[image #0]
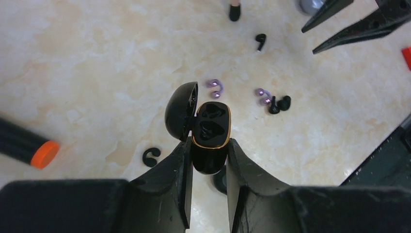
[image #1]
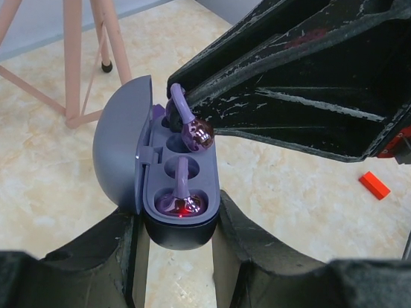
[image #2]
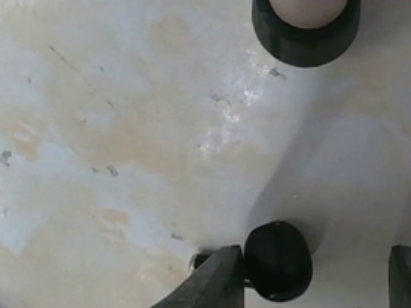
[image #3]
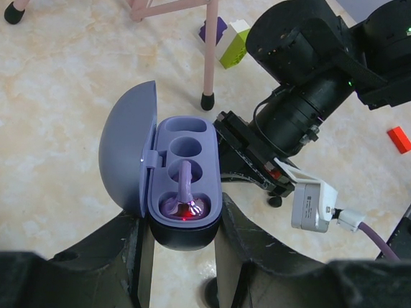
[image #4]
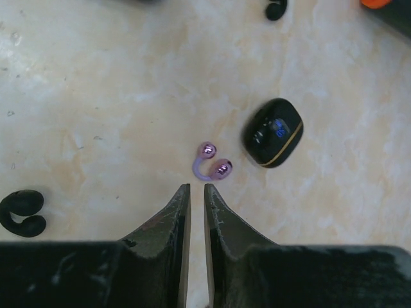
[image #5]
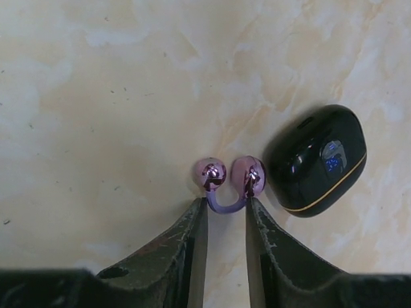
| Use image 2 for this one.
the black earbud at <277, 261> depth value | 15 centimetres |
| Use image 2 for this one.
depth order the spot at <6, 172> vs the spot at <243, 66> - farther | The spot at <6, 172> |
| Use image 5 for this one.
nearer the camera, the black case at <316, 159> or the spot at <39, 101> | The spot at <39, 101> |
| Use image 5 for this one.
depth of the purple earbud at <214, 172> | 14 centimetres |
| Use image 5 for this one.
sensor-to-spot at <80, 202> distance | 13 centimetres |
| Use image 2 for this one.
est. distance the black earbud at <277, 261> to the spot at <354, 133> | 3 centimetres |
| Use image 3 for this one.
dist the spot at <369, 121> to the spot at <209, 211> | 61 centimetres |
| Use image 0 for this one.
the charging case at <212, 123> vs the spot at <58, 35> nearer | The charging case at <212, 123> |
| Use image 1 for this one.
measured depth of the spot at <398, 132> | 12 centimetres |
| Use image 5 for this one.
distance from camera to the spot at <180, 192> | 15 centimetres |
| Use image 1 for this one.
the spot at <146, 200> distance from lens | 11 centimetres |
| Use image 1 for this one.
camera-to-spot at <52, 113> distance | 49 centimetres |
